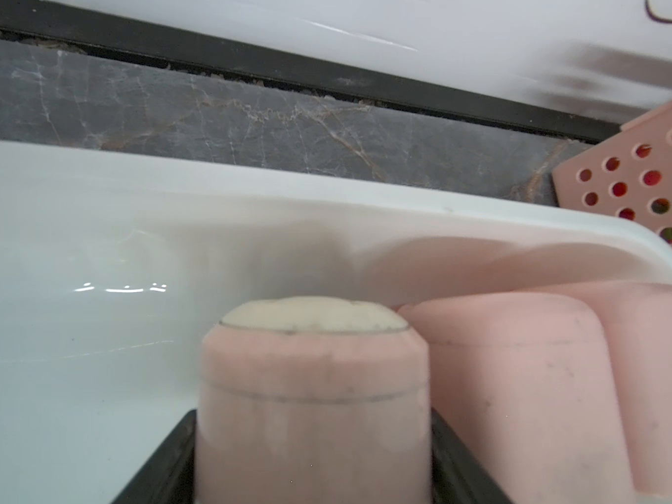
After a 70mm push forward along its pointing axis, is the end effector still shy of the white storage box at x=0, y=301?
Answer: No
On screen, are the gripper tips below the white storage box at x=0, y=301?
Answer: Yes.
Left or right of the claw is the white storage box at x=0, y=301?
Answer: From what I can see, left.
